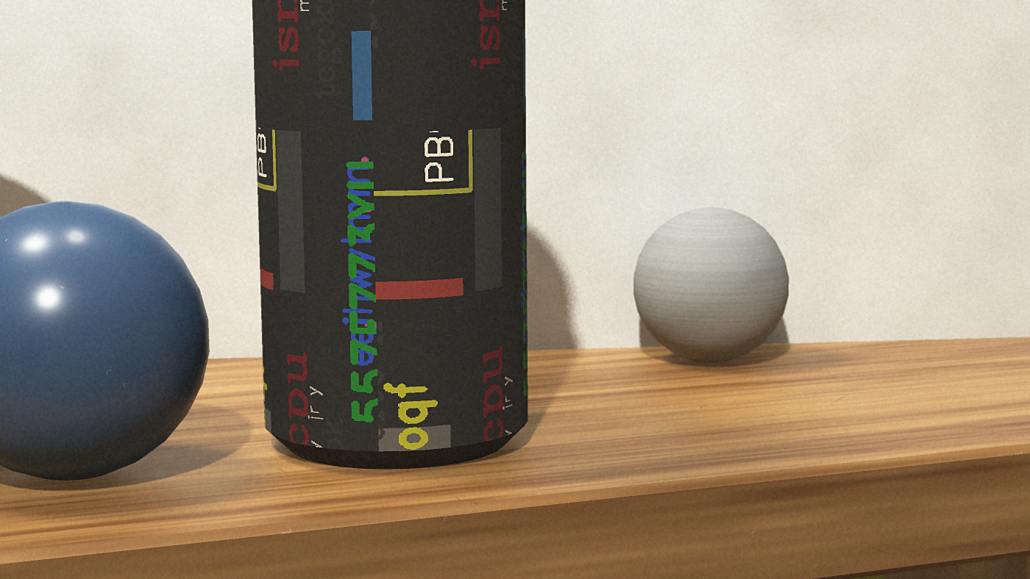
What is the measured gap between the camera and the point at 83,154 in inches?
22.11

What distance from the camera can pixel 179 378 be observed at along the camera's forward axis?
408 millimetres

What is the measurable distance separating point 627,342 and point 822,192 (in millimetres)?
82

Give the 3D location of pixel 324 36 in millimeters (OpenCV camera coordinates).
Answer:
(-45, -59, 411)

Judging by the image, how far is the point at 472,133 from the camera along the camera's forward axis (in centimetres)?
42.0

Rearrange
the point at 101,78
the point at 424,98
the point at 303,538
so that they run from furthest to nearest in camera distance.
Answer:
the point at 101,78 > the point at 424,98 > the point at 303,538

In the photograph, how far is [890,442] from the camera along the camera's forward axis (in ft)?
1.49

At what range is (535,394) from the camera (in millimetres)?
516

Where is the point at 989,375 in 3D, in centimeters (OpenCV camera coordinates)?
(14.6, 2.6, 53.9)

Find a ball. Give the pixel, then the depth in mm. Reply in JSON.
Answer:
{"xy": [711, 284], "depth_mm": 536}

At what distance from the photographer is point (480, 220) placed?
42.4 cm

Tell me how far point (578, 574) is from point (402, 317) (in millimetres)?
74

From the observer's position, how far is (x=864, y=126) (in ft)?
1.93

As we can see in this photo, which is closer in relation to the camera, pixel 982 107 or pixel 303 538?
pixel 303 538

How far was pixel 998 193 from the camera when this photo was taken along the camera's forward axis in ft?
1.95

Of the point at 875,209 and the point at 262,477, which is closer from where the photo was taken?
the point at 262,477

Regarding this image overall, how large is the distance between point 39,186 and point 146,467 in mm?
161

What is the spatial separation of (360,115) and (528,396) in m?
0.13
